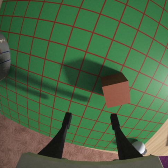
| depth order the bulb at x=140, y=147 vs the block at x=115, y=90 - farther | bulb |
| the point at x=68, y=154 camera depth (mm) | 482 |
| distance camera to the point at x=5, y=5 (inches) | 4 |
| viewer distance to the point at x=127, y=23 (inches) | 4 |
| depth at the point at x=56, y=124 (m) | 0.18 |
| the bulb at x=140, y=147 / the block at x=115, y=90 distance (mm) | 151 |
